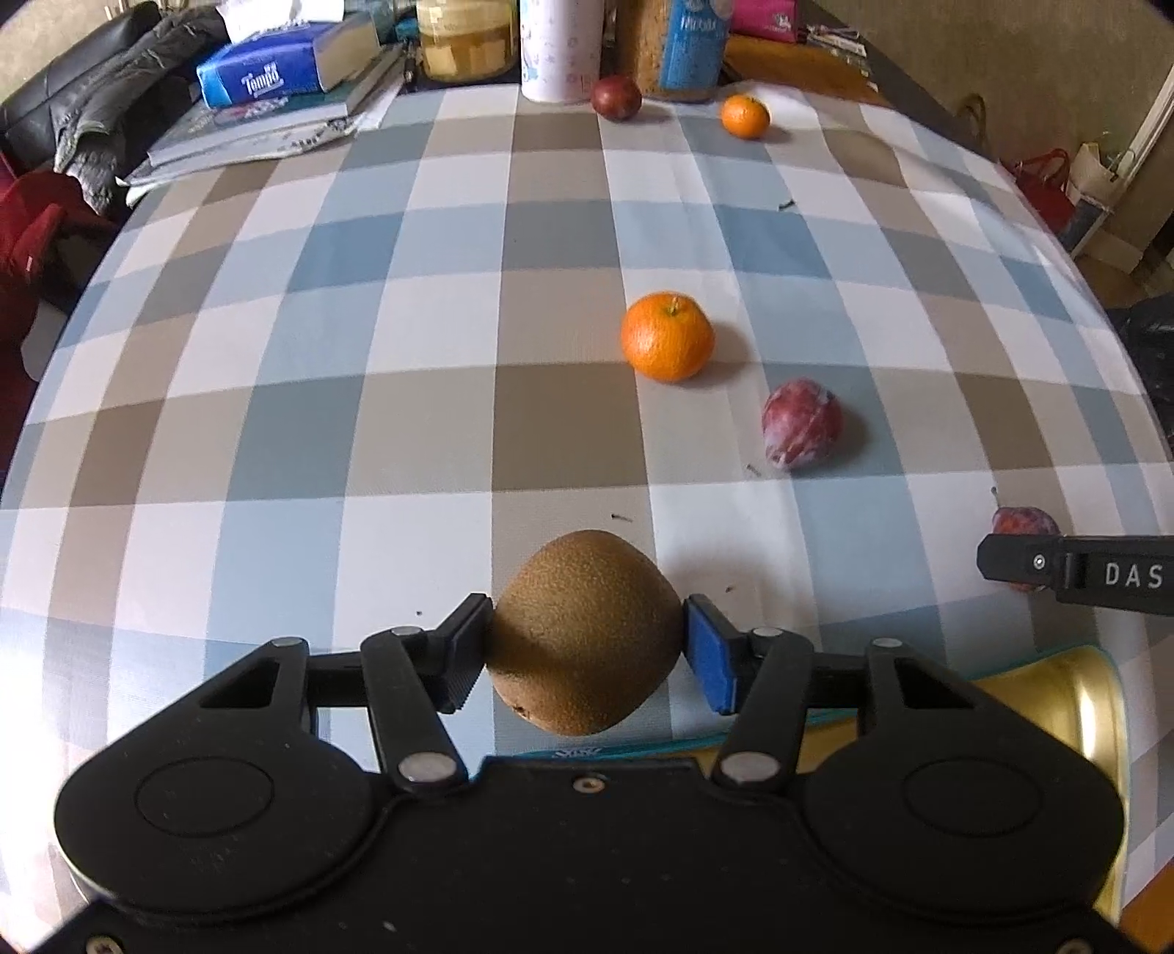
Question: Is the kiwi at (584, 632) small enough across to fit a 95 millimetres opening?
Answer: Yes.

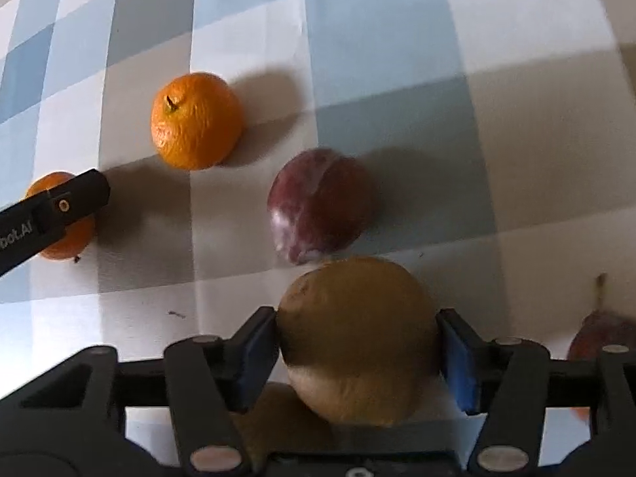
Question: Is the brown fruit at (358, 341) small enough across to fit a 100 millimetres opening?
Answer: Yes.

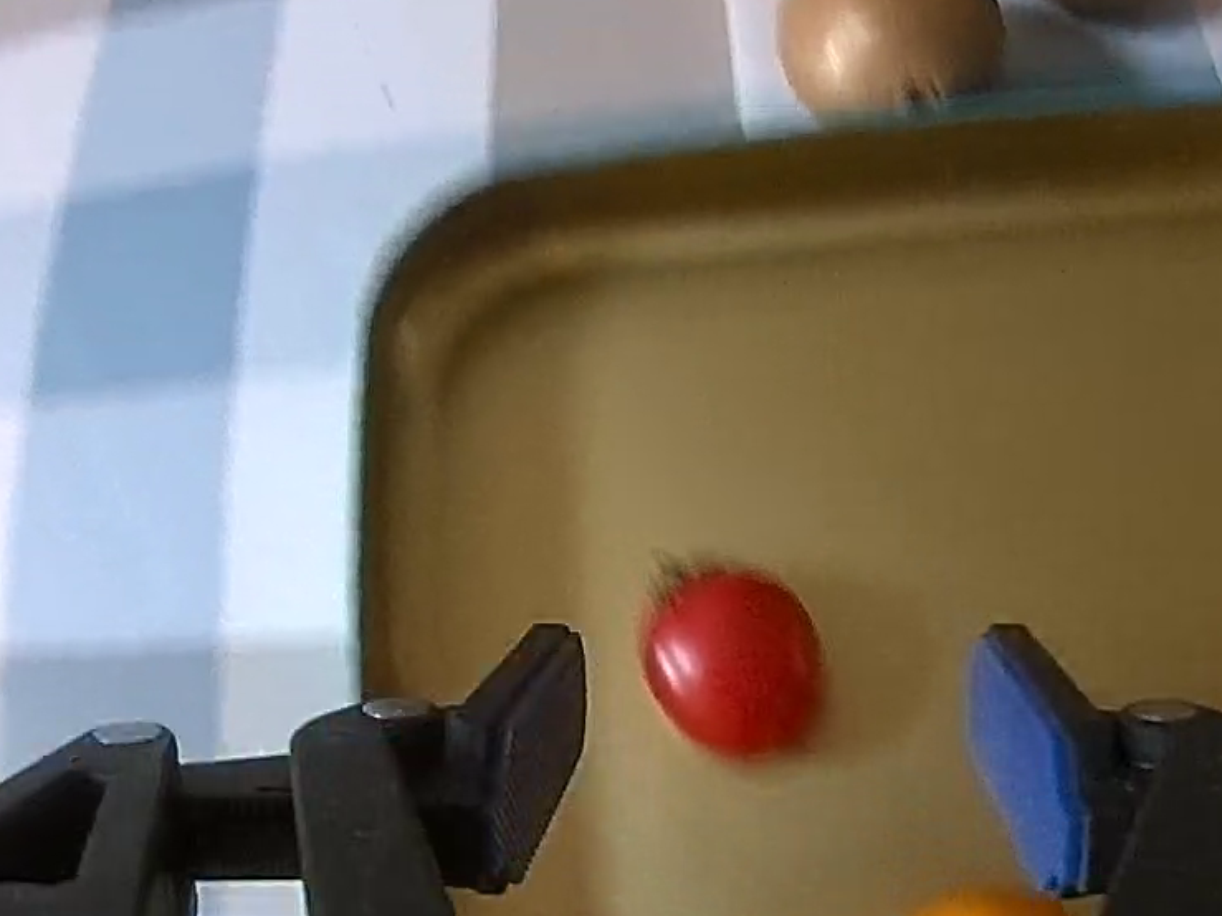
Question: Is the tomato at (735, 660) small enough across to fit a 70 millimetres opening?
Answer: Yes.

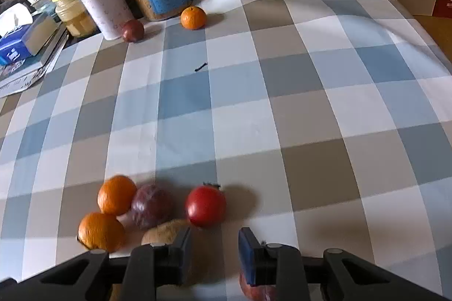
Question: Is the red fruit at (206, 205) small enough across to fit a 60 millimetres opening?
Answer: Yes.

